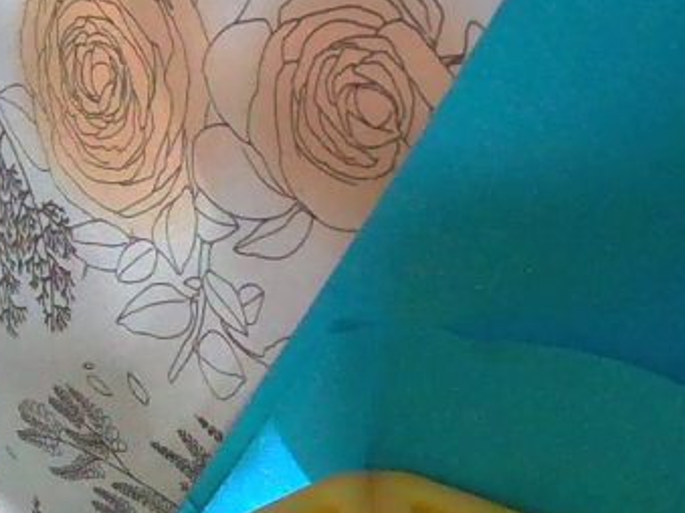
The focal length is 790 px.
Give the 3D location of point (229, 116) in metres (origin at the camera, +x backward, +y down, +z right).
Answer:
(-0.094, -0.017, -0.013)

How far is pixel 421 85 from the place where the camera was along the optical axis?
0.08 metres

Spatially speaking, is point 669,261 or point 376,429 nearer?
point 669,261

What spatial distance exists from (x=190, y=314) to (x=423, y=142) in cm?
4.7

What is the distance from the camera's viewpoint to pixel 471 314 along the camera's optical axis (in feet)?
0.26

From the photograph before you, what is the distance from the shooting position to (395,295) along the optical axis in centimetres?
8.3

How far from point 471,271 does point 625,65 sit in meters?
0.02

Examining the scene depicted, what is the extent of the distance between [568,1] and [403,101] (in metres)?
0.02

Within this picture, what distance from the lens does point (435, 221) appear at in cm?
7.8

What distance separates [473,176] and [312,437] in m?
0.04

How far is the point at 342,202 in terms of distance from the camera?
87 millimetres

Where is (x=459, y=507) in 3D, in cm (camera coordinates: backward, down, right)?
(-8.0, 2.5, 1.2)

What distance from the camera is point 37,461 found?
0.15 m

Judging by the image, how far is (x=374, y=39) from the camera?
78 mm

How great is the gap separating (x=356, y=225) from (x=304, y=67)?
18 millimetres

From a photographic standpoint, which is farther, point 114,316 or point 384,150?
point 114,316

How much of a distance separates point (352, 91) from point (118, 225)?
4.7cm

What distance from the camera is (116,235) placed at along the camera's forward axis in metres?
0.11

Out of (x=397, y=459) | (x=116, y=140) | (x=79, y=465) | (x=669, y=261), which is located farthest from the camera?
(x=79, y=465)

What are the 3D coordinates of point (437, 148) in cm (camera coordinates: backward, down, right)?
(-7.5, -1.0, 0.9)

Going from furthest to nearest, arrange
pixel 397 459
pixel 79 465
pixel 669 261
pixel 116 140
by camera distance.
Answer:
pixel 79 465, pixel 116 140, pixel 397 459, pixel 669 261

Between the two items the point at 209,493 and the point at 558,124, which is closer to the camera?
the point at 558,124

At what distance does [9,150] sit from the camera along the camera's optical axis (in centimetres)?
12.6
